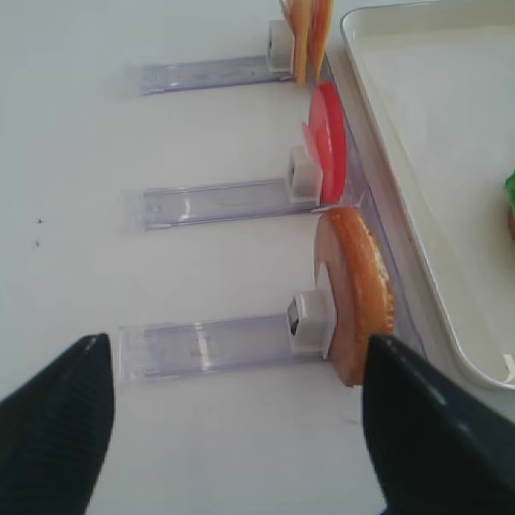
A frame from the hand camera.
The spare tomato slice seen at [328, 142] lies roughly 9.3 inches from the fingertips.
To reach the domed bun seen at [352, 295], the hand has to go right.
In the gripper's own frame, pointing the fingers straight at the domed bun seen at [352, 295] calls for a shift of 2.2 inches to the right and 1.9 inches down.
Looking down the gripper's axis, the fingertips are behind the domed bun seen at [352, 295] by 4.7 inches.
